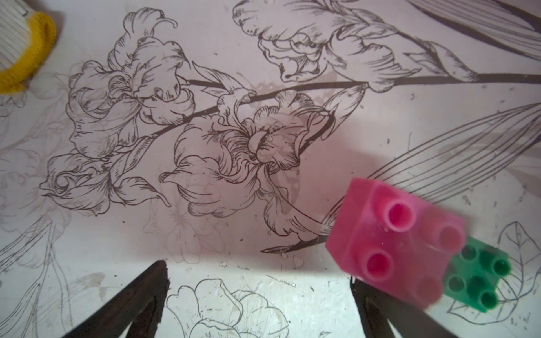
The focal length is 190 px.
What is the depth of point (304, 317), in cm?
12.0
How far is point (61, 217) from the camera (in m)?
0.13
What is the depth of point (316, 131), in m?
0.12
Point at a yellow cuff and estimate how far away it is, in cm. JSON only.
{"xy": [40, 22], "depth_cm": 12.2}
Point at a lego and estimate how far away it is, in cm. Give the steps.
Pixel: (395, 223)
Endpoints: (374, 286), (415, 196)
Apparent size = √((415 - 374)² + (286 - 196)²) = 99 px
True size ≈ 2.9 cm
Depth = focal length · true size / apparent size = 190 · 2.9 / 99 = 5.6 cm
